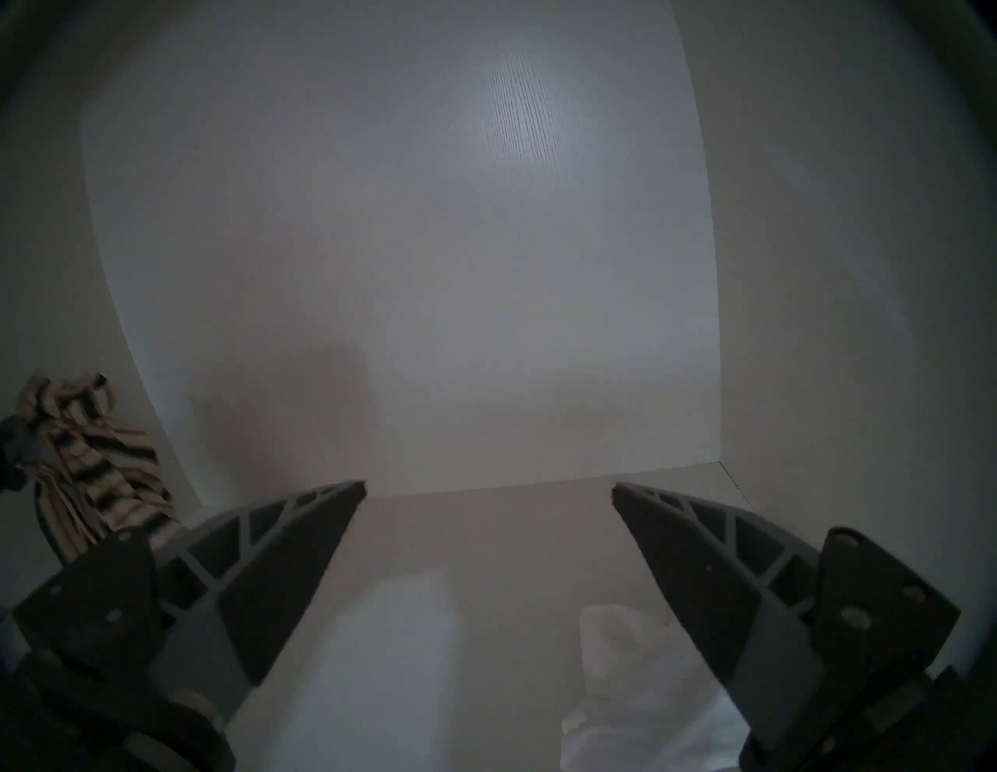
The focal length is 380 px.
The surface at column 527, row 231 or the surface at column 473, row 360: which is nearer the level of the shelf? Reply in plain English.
The one that's lower is the surface at column 473, row 360.
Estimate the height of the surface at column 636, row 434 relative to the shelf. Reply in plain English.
Measured up from the shelf, the surface at column 636, row 434 is at 5.9 cm.
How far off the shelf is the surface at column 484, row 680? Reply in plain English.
Measured up from the shelf, the surface at column 484, row 680 is at 0.0 cm.
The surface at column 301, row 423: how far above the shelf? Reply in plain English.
Measured up from the shelf, the surface at column 301, row 423 is at 14.9 cm.
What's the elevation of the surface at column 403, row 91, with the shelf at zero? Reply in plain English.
Relative to the shelf, the height of the surface at column 403, row 91 is 53.2 cm.
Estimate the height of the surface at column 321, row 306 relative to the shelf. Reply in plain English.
Measured up from the shelf, the surface at column 321, row 306 is at 31.4 cm.
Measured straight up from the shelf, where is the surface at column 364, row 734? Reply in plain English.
Relative to the shelf, the height of the surface at column 364, row 734 is 0.0 cm.
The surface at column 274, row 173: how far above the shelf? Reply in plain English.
The surface at column 274, row 173 is 49.7 cm above the shelf.
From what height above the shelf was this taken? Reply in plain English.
The lens's height over the shelf is 32.9 cm.
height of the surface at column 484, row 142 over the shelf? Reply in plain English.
Relative to the shelf, the height of the surface at column 484, row 142 is 44.9 cm.
